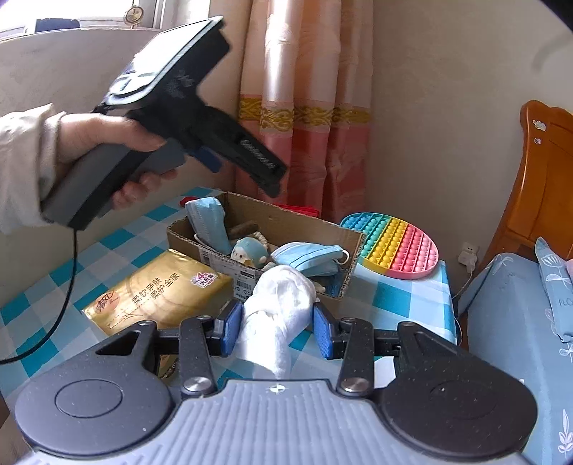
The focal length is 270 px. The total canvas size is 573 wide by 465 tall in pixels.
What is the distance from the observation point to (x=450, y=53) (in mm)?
659

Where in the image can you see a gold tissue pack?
(158, 297)

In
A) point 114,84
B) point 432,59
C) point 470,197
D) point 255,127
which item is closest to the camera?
point 114,84

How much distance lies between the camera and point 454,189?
915mm

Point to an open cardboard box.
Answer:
[286, 221]

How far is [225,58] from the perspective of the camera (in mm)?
514

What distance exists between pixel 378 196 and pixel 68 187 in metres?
1.129

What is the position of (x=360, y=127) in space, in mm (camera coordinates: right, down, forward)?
(306, -439, 886)

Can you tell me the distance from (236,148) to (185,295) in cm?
14.1

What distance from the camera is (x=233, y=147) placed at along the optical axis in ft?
0.610

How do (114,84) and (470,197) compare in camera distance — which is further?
(470,197)

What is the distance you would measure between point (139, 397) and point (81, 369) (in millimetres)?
21

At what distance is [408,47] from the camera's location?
2.384 ft

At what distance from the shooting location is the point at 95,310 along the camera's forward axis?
20.4 centimetres

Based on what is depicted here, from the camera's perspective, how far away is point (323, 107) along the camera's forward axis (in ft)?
1.859

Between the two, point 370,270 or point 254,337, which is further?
point 370,270

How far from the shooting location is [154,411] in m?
0.044

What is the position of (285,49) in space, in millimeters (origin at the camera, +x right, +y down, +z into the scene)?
(16, -393, 428)

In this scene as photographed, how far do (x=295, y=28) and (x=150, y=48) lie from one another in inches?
15.59

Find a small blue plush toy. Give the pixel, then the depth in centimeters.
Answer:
(249,250), 33.5 centimeters
